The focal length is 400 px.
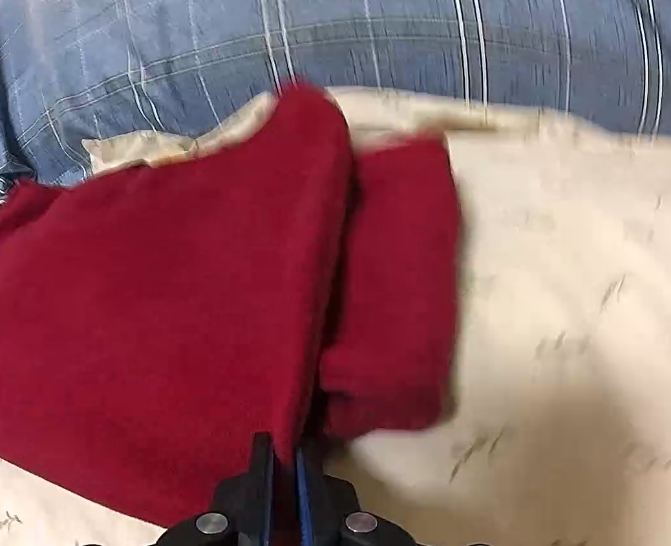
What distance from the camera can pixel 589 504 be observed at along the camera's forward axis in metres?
0.097

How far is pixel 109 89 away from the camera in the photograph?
0.347 meters

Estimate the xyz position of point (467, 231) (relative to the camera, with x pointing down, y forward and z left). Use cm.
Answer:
(-2.3, 19.9, -6.9)

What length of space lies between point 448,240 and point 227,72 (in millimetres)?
270

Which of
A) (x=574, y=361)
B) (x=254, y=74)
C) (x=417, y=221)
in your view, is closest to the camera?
(x=574, y=361)

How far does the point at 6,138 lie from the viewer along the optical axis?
0.392 metres

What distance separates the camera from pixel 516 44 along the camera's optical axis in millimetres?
252

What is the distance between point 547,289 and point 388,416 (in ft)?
0.311

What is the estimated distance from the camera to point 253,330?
14.4 centimetres

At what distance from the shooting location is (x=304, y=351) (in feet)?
0.424

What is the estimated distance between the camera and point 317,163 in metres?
0.193

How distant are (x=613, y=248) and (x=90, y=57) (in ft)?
1.603

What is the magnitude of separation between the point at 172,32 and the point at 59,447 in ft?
1.187

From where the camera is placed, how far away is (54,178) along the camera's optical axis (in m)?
0.434

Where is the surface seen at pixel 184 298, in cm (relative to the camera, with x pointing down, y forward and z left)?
(1.0, 16.3, 6.5)

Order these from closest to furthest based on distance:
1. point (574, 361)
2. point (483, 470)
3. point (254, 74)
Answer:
1. point (483, 470)
2. point (574, 361)
3. point (254, 74)

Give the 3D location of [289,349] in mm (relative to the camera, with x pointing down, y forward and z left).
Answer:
(26, 133, 16)

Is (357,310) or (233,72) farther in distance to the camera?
(233,72)

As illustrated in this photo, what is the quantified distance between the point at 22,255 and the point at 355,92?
0.940 ft

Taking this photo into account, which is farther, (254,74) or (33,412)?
(254,74)

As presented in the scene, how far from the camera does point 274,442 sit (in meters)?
0.114

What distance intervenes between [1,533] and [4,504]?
1.7cm

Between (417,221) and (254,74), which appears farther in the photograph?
(254,74)
